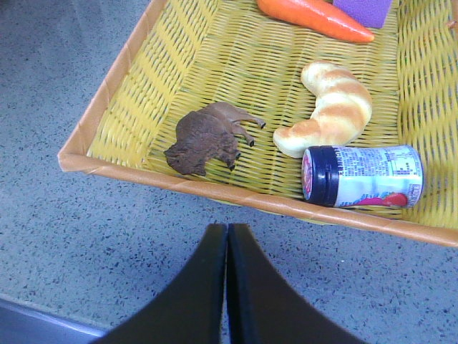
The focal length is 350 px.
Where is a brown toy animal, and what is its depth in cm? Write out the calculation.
Position in the image: (207, 138)
Edges: (178, 123), (238, 156)
Size in pixels = sqrt((238 - 178)^2 + (156 - 123)^2) = 68 px
Real size ≈ 5.8 cm
Depth = focal length * real size / size in pixels = 350 * 5.8 / 68 = 29.9 cm
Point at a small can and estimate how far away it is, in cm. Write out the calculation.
Position in the image: (361, 177)
Edges: (362, 147), (362, 206)
Size in pixels = 206 - 147 = 59 px
Real size ≈ 4.4 cm
Depth = focal length * real size / size in pixels = 350 * 4.4 / 59 = 26.1 cm
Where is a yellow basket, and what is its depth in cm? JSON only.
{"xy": [129, 170], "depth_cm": 22.2}
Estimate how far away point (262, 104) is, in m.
0.345
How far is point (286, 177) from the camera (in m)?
0.300
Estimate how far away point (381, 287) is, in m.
0.262
